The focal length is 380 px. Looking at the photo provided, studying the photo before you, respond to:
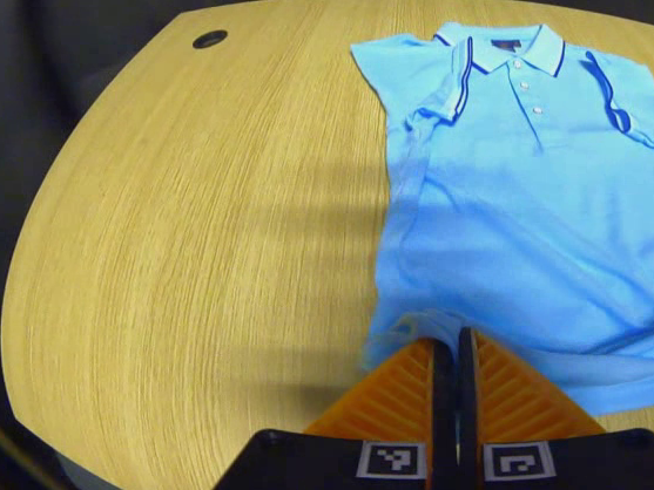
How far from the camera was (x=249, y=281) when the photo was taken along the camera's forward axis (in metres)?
0.270

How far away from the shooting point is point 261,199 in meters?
0.304

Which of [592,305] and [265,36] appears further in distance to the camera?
[265,36]

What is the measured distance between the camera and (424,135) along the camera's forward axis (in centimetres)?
29.1

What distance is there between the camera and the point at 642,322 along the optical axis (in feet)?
0.592

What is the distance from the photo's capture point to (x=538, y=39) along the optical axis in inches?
13.82

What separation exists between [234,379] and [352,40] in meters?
0.446

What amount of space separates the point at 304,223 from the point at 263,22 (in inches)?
16.68

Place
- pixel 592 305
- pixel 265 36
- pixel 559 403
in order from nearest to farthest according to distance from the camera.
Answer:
1. pixel 559 403
2. pixel 592 305
3. pixel 265 36

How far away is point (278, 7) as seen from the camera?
515mm

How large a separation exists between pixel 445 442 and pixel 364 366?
0.484 feet

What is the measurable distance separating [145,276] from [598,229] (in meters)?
0.360

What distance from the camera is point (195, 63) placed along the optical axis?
17.66 inches

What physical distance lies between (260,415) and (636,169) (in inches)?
15.08

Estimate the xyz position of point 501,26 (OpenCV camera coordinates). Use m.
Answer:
(0.227, -0.354, 0.404)

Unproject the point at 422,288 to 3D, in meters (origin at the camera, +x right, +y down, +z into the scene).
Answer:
(0.060, 0.033, 0.237)

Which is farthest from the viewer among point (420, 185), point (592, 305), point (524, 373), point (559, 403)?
point (420, 185)

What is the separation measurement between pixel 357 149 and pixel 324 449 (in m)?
0.281

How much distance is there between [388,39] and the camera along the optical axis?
1.306 ft

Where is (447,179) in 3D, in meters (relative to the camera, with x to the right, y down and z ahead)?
(0.092, -0.056, 0.272)

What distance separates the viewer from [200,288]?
0.895 ft

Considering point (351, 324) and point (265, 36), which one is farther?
point (265, 36)
